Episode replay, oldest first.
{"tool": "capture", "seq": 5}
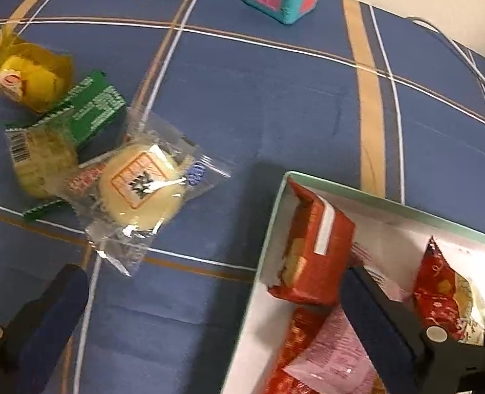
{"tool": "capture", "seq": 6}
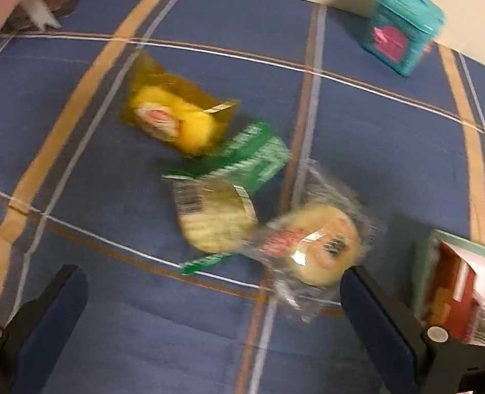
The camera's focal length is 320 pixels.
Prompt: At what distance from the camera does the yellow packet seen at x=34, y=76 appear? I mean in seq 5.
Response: 20.2 cm

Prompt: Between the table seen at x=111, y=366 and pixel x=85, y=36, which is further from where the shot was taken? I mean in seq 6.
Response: pixel x=85, y=36

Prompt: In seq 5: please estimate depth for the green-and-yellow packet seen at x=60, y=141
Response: 18.7 cm

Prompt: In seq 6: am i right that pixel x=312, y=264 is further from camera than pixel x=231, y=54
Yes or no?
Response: no

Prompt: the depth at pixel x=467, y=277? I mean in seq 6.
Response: 20.2 cm

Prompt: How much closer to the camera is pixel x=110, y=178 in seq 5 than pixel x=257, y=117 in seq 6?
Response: 10.6 cm

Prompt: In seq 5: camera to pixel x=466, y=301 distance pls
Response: 17.2 cm

